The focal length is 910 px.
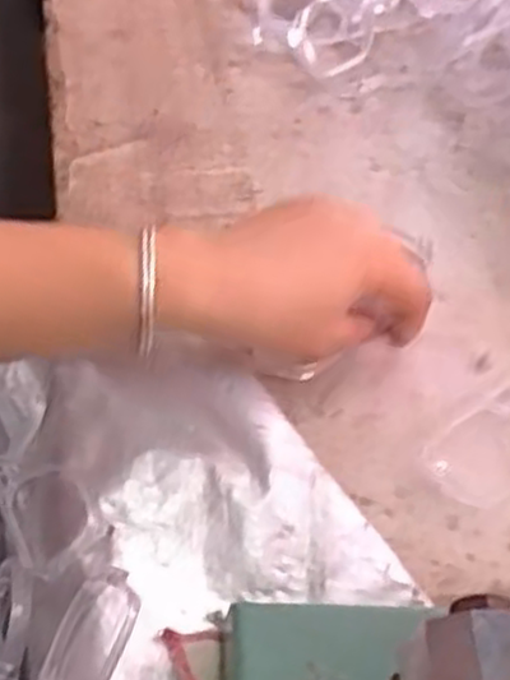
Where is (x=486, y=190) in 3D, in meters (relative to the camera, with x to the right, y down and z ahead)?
(0.151, -0.096, 0.644)

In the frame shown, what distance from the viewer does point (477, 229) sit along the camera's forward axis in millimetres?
625

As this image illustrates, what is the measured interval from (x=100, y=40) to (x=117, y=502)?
38.5 cm

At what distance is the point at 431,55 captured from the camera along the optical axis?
2.319 feet

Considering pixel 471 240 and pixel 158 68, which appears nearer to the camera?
pixel 471 240

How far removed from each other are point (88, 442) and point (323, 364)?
0.14m

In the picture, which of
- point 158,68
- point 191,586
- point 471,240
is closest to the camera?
point 191,586

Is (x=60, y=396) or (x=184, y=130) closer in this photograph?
(x=60, y=396)

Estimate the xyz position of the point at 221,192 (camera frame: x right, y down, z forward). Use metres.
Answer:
(-0.024, -0.095, 0.616)

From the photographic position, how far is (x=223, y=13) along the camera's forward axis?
71.9 cm

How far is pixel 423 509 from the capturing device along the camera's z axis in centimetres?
49.9

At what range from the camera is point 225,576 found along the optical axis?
1.504 feet

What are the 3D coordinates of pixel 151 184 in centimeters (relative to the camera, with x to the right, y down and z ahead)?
(-7.0, -10.1, 61.3)

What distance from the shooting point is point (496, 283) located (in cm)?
60.2

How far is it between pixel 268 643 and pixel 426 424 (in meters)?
0.18

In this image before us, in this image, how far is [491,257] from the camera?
61.2 cm

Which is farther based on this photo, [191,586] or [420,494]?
[420,494]

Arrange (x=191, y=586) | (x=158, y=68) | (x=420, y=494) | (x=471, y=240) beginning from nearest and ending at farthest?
(x=191, y=586) → (x=420, y=494) → (x=471, y=240) → (x=158, y=68)

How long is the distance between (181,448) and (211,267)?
102 millimetres

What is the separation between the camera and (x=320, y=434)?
1.729ft

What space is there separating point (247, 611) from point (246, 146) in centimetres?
35.4

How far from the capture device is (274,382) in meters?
0.53

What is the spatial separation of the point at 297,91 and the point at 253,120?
0.04m
